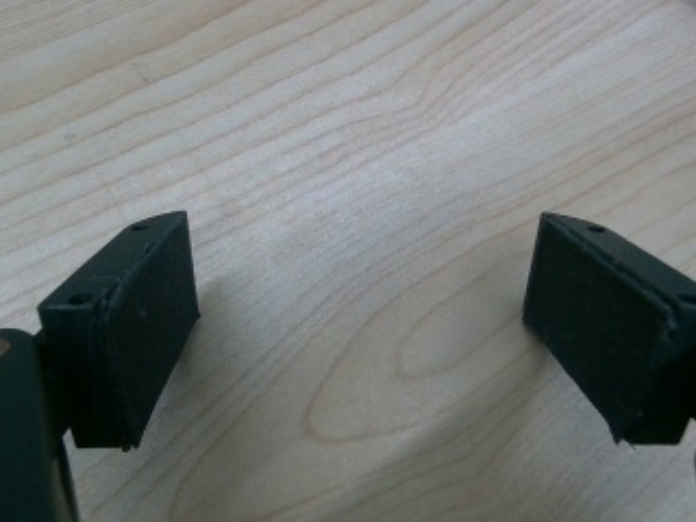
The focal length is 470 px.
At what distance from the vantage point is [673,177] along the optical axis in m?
0.122

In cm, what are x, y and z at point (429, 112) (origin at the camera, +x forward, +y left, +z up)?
(12.6, -2.2, 4.0)

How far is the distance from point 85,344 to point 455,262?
0.077 meters

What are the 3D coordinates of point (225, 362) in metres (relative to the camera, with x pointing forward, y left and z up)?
(0.096, 0.025, -0.021)

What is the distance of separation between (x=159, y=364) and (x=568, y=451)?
0.258 ft

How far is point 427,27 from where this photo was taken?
14.0 cm

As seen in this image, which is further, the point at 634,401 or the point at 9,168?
the point at 9,168

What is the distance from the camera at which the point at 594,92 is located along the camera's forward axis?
133 mm

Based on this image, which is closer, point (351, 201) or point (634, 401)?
point (634, 401)

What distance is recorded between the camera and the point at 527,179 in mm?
119

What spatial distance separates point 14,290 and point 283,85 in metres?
0.082

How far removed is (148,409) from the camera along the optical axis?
73 millimetres

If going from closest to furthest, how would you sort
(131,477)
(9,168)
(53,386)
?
(53,386)
(131,477)
(9,168)

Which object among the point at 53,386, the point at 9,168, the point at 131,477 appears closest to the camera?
the point at 53,386

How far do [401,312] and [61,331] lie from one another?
0.065 metres

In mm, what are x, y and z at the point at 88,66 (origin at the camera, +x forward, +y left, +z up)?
(127, 72, 54)

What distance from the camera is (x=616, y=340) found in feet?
0.222

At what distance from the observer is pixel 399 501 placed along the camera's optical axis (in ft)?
0.286

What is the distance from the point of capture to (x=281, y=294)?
0.103 m

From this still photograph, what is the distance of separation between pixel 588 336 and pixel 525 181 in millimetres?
55

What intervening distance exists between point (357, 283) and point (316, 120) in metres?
0.047

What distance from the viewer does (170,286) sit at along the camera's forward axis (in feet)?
0.267

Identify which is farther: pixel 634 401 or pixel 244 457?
pixel 244 457
